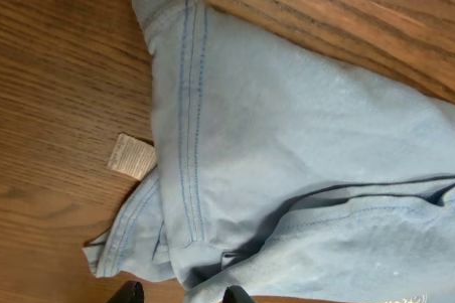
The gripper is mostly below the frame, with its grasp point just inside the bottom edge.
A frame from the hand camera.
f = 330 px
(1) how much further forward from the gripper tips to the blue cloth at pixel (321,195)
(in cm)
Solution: Approx. 9.5cm
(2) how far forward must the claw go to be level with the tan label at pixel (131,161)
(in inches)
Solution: Approx. 4.4in
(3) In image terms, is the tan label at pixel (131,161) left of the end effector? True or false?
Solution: True
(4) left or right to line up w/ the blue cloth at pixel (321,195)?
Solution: Right
